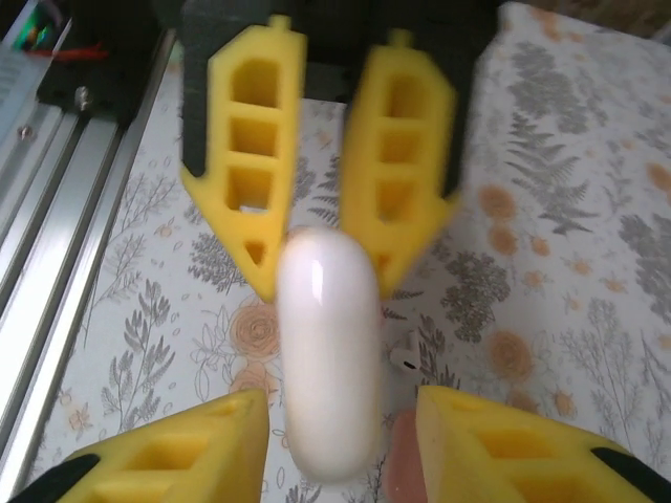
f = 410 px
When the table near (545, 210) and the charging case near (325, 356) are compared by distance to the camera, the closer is the charging case.
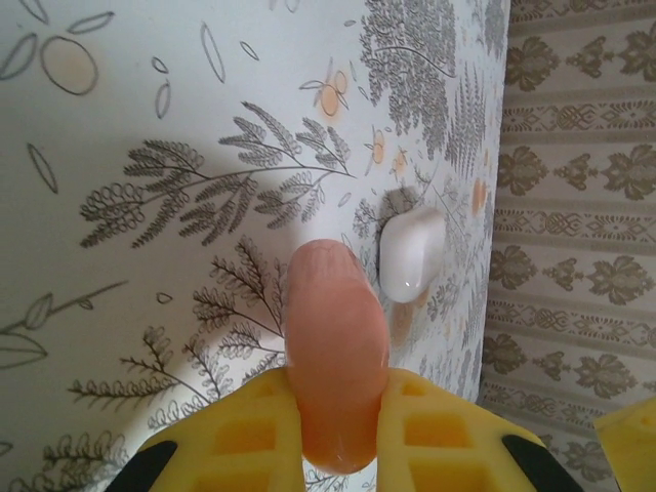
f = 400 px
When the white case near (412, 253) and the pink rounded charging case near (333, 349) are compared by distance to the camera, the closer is the pink rounded charging case.
